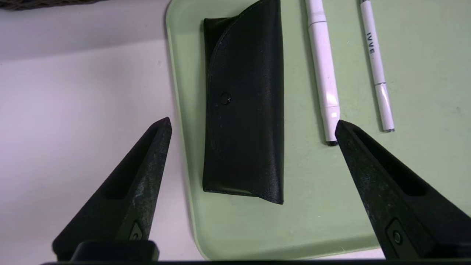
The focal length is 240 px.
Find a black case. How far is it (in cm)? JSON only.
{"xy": [244, 150], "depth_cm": 19.1}
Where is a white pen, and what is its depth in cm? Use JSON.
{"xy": [318, 20], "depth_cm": 22.1}
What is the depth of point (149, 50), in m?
0.234
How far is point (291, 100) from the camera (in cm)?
23.0
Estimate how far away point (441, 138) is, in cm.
23.1
